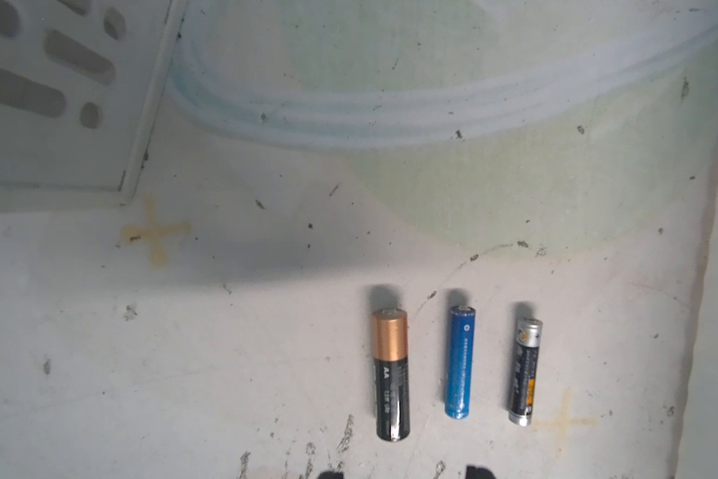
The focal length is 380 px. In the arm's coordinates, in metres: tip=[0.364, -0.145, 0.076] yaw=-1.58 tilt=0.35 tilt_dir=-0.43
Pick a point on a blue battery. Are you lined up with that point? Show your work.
Blue battery: pixel (463, 315)
Spot straight below the gripper: (386, 373)
Gap right in the image ≈ 0.031 m
Gap up in the image ≈ 0.019 m
Image right, in the arm's axes = (cos(yaw), sin(yaw)) = (cos(-1.58), sin(-1.58)) = (-0.009, -1.000)
Image up, in the arm's axes = (-sin(yaw), cos(yaw)) = (1.000, -0.009)
Move = gap right × image right + gap up × image up = 0.031 × (-0.009, -1.000) + 0.019 × (1.000, -0.009) = (0.019, -0.031) m
Target = tip + move = (0.364, -0.145) + (0.019, -0.031) = (0.383, -0.176) m
Distance to move = √(0.019² + (-0.031)²) = 0.036 m
Lined up (within 0.02 m)? 0.036 ≥ 0.02, so no
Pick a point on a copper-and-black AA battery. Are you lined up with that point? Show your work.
Copper-and-black AA battery: pixel (391, 319)
Spot straight below the gripper: (386, 373)
Gap right in the image ≈ 0.002 m
Gap up in the image ≈ 0.019 m
Image right, in the arm's axes = (cos(yaw), sin(yaw)) = (cos(-1.58), sin(-1.58)) = (-0.009, -1.000)
Image up, in the arm's axes = (-sin(yaw), cos(yaw)) = (1.000, -0.009)
Move = gap right × image right + gap up × image up = 0.002 × (-0.009, -1.000) + 0.019 × (1.000, -0.009) = (0.019, -0.002) m
Target = tip + move = (0.364, -0.145) + (0.019, -0.002) = (0.383, -0.147) m
Distance to move = √(0.019² + (-0.002)²) = 0.019 m
Lined up (within 0.02 m)? 0.019 < 0.02, so yes
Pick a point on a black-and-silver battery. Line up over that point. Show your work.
Black-and-silver battery: pixel (530, 327)
Spot straight below the gripper: (386, 373)
Gap right in the image ≈ 0.059 m
Gap up in the image ≈ 0.013 m
Image right, in the arm's axes = (cos(yaw), sin(yaw)) = (cos(-1.58), sin(-1.58)) = (-0.009, -1.000)
Image up, in the arm's axes = (-sin(yaw), cos(yaw)) = (1.000, -0.009)
Move = gap right × image right + gap up × image up = 0.059 × (-0.009, -1.000) + 0.013 × (1.000, -0.009) = (0.012, -0.059) m
Target = tip + move = (0.364, -0.145) + (0.012, -0.059) = (0.376, -0.204) m
Distance to move = √(0.012² + (-0.059)²) = 0.060 m
Lined up before the move (within 0.02 m)? 0.060 ≥ 0.02, so no
